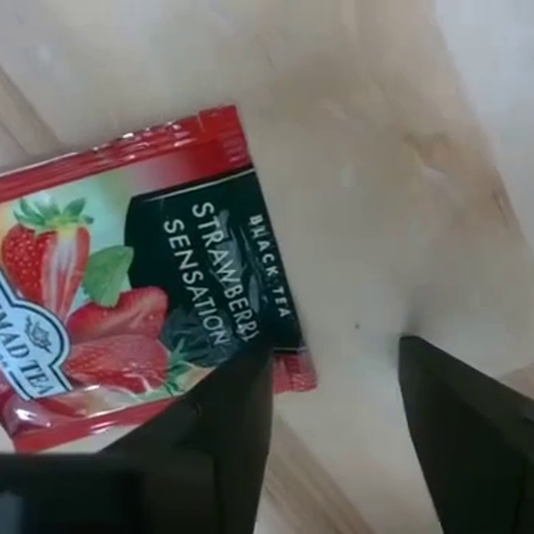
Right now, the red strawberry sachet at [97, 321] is 2.1 in from the gripper tips.
